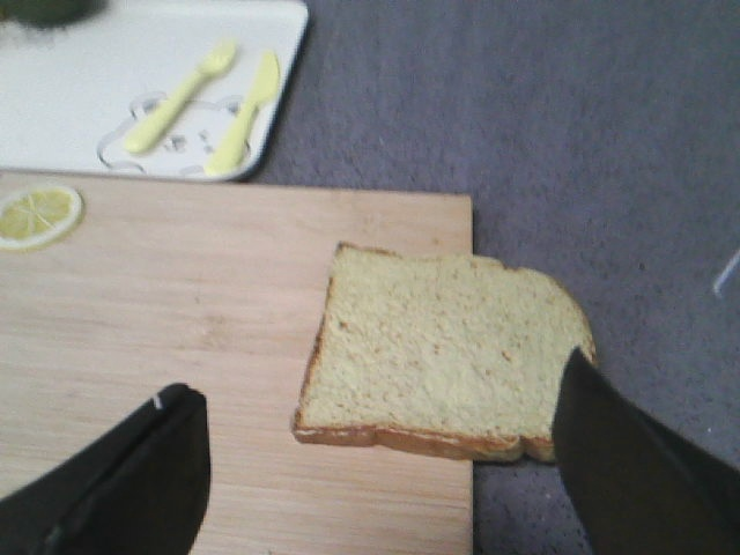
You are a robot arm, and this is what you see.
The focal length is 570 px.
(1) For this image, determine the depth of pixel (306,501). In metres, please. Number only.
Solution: 0.263
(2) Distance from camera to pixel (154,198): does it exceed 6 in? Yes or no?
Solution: Yes
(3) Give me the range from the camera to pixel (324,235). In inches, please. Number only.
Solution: 14.1
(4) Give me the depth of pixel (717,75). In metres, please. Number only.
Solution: 0.475
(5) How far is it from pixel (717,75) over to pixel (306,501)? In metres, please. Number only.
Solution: 0.464
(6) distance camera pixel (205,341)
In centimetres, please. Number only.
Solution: 31.4
